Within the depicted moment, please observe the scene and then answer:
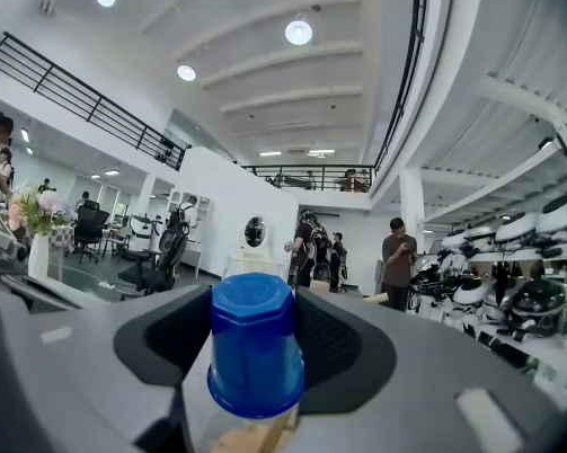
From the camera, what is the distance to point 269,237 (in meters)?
3.42

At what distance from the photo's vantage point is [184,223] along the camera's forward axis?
1754mm

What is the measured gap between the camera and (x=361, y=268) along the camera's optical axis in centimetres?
496.6

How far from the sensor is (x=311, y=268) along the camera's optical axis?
6.714 feet

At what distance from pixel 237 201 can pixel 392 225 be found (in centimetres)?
314.1

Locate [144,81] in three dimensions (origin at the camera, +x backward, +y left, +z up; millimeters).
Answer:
(-2817, 3862, 4109)

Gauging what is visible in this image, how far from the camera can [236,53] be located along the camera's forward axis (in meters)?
3.39

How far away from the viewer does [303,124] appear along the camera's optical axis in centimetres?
634.1

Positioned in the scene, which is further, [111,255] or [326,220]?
[326,220]

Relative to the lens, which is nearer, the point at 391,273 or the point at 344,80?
the point at 391,273

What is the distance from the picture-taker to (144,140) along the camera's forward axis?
3.45 metres

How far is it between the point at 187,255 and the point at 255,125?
19.908ft

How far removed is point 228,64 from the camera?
378.0 centimetres

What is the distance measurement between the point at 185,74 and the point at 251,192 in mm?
3711

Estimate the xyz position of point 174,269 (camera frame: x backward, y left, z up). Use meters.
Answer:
(-1.706, 1.231, -0.534)

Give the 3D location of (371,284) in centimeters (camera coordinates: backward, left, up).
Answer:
(-481.5, -258.4, -172.0)

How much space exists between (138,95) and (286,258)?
5855 mm

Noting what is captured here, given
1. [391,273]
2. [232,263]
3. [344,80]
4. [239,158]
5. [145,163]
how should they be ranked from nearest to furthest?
[391,273]
[232,263]
[145,163]
[344,80]
[239,158]

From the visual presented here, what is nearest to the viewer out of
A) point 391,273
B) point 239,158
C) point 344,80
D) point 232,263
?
point 391,273

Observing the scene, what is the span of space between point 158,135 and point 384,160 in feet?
19.18

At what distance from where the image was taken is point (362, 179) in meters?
5.01

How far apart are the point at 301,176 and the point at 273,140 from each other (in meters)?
3.34

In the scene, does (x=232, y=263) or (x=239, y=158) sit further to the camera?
(x=239, y=158)
